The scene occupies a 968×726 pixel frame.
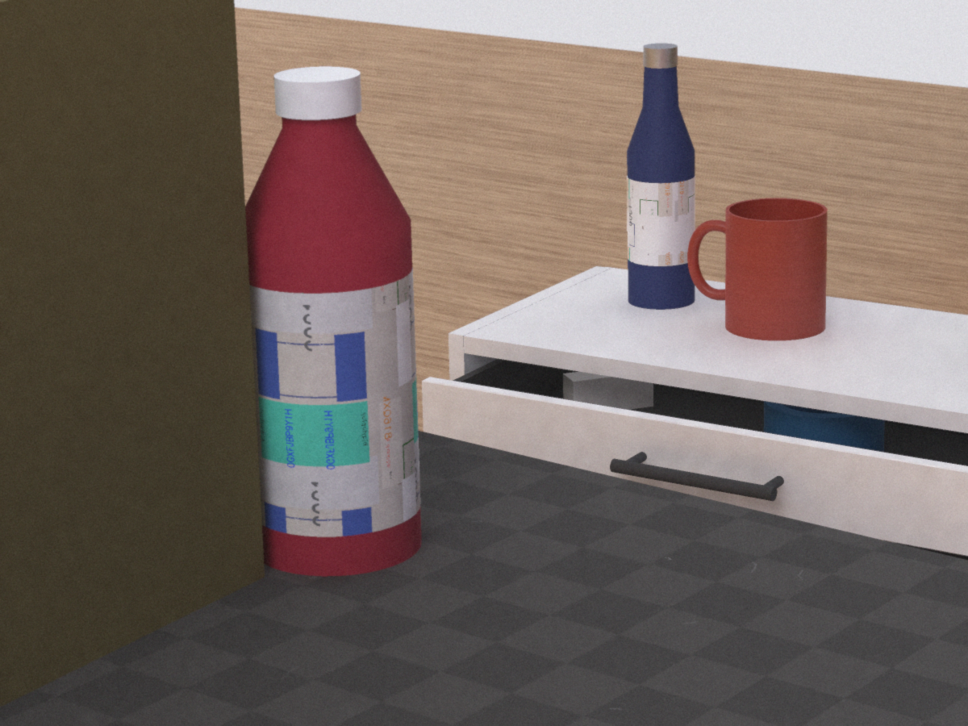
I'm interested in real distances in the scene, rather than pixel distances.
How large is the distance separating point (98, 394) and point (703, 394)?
1.503m

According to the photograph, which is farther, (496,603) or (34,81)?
(496,603)

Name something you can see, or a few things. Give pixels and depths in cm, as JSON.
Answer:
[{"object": "bottle", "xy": [332, 340], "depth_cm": 87.7}]

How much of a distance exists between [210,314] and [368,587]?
114 millimetres

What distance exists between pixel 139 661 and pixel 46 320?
121mm

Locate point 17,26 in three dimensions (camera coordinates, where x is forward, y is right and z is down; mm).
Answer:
(764, -141, -101)

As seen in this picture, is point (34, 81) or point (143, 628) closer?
point (34, 81)

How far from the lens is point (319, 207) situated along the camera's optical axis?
0.869 meters

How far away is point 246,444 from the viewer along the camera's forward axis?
88.3 centimetres

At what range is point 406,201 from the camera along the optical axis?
182.35 inches

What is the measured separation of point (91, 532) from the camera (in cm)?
82.4

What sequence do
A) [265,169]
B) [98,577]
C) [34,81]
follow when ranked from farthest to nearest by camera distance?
1. [265,169]
2. [98,577]
3. [34,81]

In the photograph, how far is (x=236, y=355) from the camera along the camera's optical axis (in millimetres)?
872

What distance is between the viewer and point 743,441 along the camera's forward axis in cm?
197.4

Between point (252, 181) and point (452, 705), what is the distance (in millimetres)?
4078

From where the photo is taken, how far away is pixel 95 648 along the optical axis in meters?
0.834

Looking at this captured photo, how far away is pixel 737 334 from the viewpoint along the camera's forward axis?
2170mm

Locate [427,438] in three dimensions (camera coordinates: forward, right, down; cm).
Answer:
(104.7, -2.3, 3.1)
